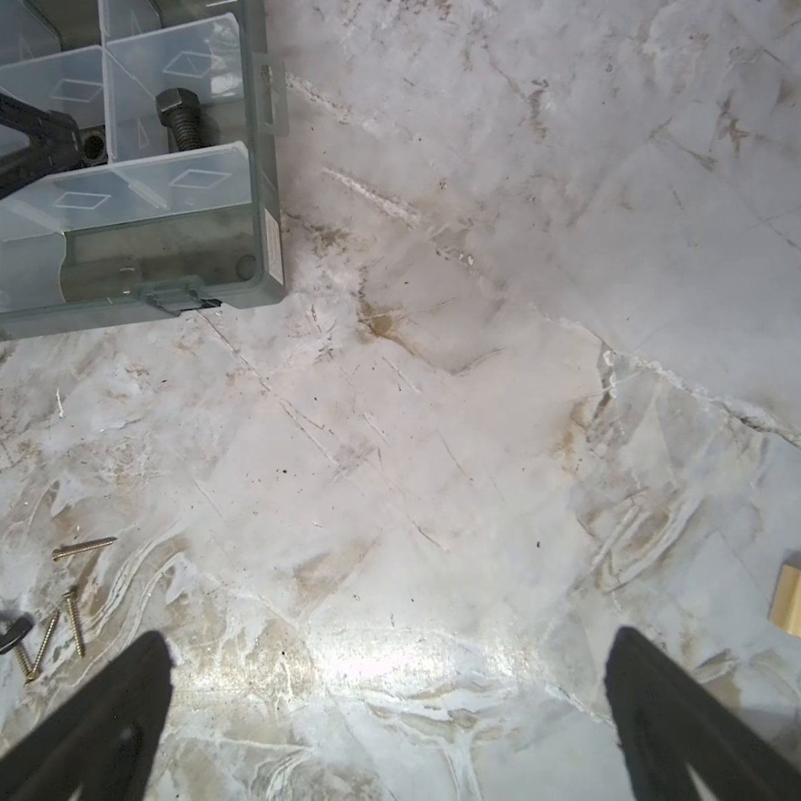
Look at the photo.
> If the gripper closed right now aiming at the black screw near [179, 101], on which side of the gripper, from the camera's view, would the black screw near [179, 101] be left behind, left or right?
A: left B: right
A
> Suppose a check flags an error unless the tiny brass wood screw near [107, 541] sits right of the gripper from the camera's view. Would the check pass?
A: no B: yes
A
> If this picture were rotated 90 degrees clockwise, which of the tiny brass wood screw near [107, 541] or the black screw near [179, 101] would be further left?
A: the tiny brass wood screw B: the black screw
A
> Cutting the print down the middle and keeping only the right piece, would you still have most of the tiny brass wood screw near [107, 541]?
A: yes B: no
B
